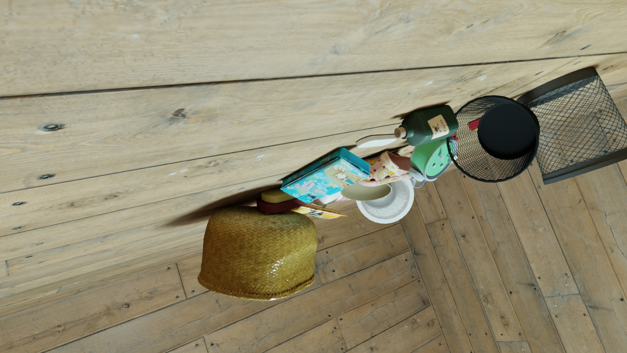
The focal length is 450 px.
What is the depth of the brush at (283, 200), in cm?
121.3
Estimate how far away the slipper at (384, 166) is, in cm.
123.9
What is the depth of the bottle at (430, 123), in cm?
88.3
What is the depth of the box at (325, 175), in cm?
105.6
